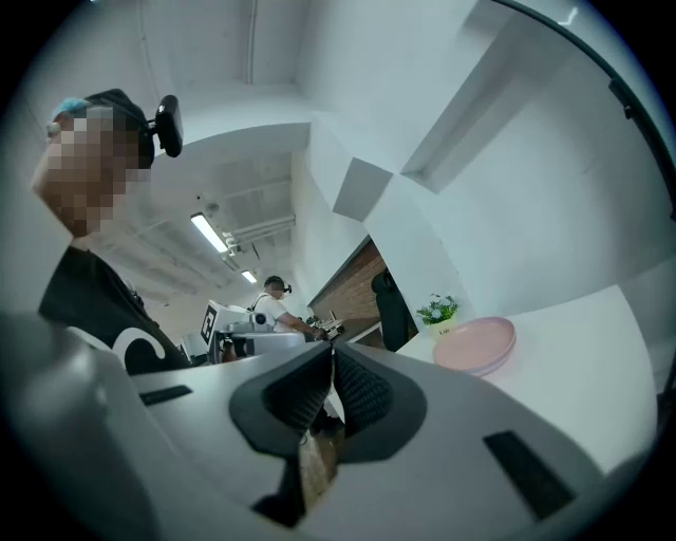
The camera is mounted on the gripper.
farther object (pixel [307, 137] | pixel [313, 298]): pixel [313, 298]
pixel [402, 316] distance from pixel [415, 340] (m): 0.238
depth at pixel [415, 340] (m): 0.675
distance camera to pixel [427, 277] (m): 0.695
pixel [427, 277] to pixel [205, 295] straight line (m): 6.091
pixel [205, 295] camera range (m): 4.391
